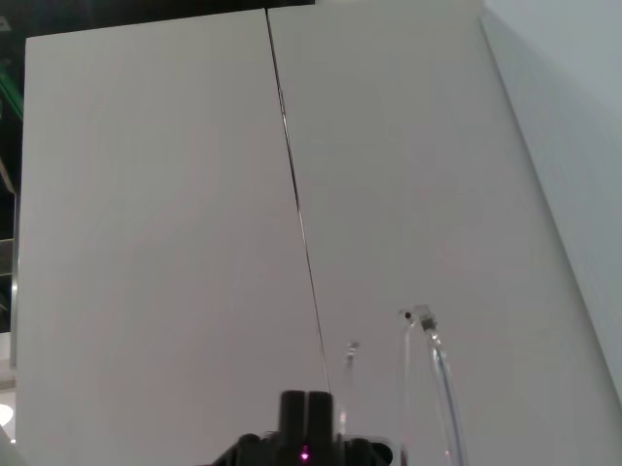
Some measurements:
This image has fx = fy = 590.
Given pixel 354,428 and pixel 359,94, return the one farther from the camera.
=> Pixel 359,94.
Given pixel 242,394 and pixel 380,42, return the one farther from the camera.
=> Pixel 380,42.
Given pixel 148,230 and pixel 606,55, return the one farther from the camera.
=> Pixel 148,230.
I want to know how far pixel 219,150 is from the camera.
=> 79.4 centimeters.
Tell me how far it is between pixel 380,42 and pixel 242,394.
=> 52.9 centimeters.
